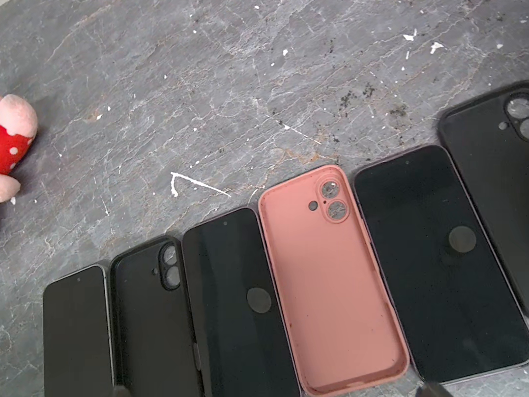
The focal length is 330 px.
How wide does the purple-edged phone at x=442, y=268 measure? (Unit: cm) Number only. 7.3
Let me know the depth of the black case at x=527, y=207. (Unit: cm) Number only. 22.7
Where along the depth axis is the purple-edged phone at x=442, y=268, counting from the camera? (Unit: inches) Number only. 9.1
